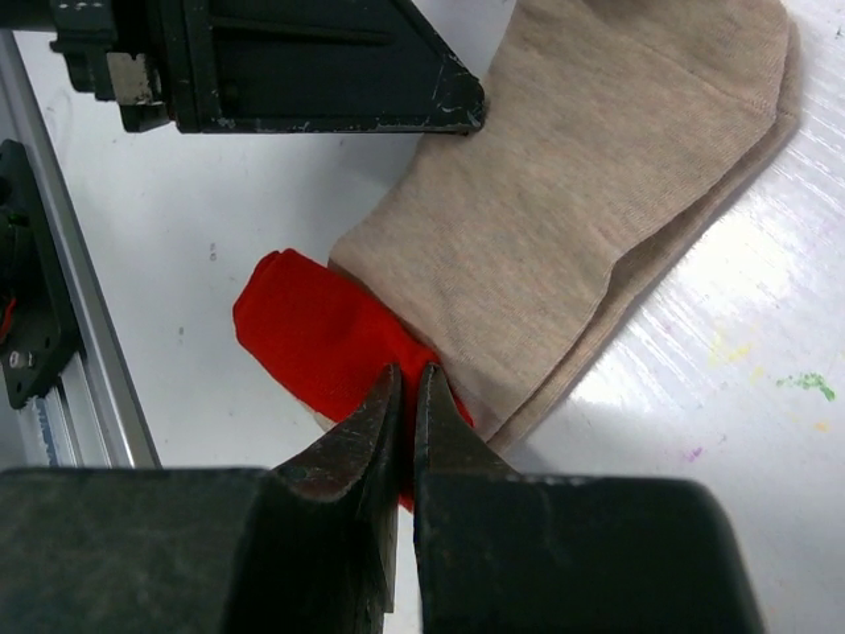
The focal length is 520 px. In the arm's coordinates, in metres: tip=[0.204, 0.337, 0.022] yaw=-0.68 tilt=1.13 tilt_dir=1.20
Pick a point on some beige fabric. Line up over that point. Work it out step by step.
Beige fabric: at (520, 234)
Spot straight below the gripper: (444, 380)
Offset right in the image: about 0.029 m
Offset up in the image: about 0.041 m
Image right, in the arm's axes = (cos(yaw), sin(yaw)) = (cos(-0.68), sin(-0.68)) = (0.778, -0.629)
Image up, in the arm's axes = (-sin(yaw), cos(yaw)) = (0.629, 0.778)
Move = offset right * image right + offset up * image up = 0.029 * (0.778, -0.629) + 0.041 * (0.629, 0.778) = (0.048, 0.014) m
Goal = tip + move = (0.204, 0.337) + (0.048, 0.014) = (0.252, 0.351) m
Distance to move = sqrt(0.048^2 + 0.014^2) = 0.050 m
Lined up already (within 0.02 m)? 0.050 >= 0.02, so no
